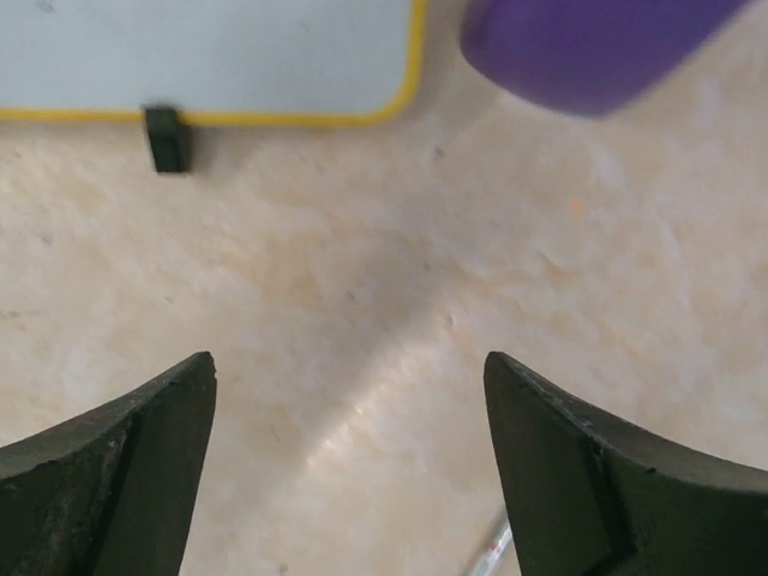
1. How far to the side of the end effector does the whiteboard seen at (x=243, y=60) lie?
4.4 cm to the left
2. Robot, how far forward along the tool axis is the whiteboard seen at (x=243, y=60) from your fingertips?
about 12.0 cm
